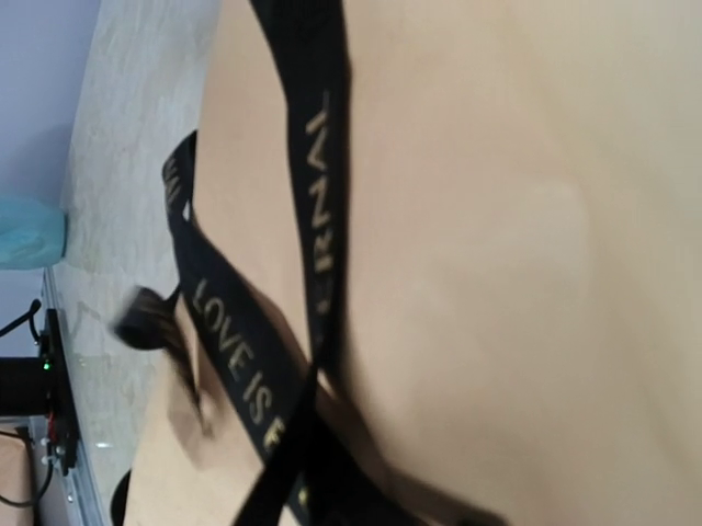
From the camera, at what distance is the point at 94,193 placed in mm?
455

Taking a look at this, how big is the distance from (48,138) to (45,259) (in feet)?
0.539

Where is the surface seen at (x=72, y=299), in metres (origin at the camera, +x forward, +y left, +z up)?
(0.519, 0.269, -0.036)

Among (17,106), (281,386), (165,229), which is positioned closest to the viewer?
(281,386)

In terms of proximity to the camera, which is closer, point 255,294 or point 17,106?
point 255,294

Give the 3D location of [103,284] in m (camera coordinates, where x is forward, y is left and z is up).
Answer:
(0.406, 0.184, -0.016)

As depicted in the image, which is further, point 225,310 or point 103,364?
point 103,364

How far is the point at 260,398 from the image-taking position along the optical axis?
13.8cm

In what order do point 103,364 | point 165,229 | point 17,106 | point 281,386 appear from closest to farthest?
point 281,386
point 165,229
point 103,364
point 17,106

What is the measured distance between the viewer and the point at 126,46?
406 mm

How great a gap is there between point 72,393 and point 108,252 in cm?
19.4

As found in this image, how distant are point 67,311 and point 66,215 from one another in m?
0.110

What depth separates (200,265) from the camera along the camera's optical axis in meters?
0.167

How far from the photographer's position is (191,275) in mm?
170

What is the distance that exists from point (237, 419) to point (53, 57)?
0.595 metres

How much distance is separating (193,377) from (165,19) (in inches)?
10.02

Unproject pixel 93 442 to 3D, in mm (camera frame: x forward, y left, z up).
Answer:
(424, 207, -147)

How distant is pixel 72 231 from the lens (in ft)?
1.771

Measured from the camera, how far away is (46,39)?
0.561 m

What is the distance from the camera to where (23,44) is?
1.804 feet

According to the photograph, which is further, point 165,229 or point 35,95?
point 35,95

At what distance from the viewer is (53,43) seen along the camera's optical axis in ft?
1.858

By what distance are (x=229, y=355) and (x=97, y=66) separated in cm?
46.9
